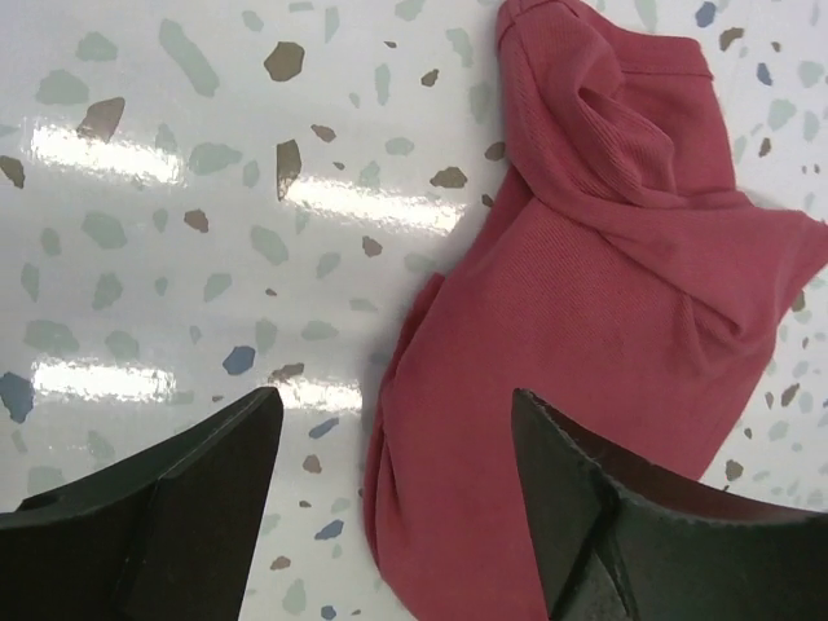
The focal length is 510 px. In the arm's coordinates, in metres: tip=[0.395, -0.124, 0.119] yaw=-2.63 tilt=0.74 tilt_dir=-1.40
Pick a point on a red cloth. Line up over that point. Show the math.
Red cloth: pixel (622, 287)
Spot straight below the gripper: (338, 333)
Gap right in the picture ≈ 0.135 m
Gap up in the picture ≈ 0.024 m
Picture right, in the arm's axes = (cos(yaw), sin(yaw)) = (cos(-2.63), sin(-2.63)) = (-0.872, -0.490)
Picture up, in the arm's axes = (-sin(yaw), cos(yaw)) = (0.490, -0.872)
Move = gap right × picture right + gap up × picture up = 0.135 × (-0.872, -0.490) + 0.024 × (0.490, -0.872) = (-0.106, -0.087) m
Target = tip + move = (0.395, -0.124) + (-0.106, -0.087) = (0.289, -0.211) m
Length of the move = √((-0.106)² + (-0.087)²) = 0.137 m
Lined up before moving (within 0.02 m)? 0.137 ≥ 0.02, so no
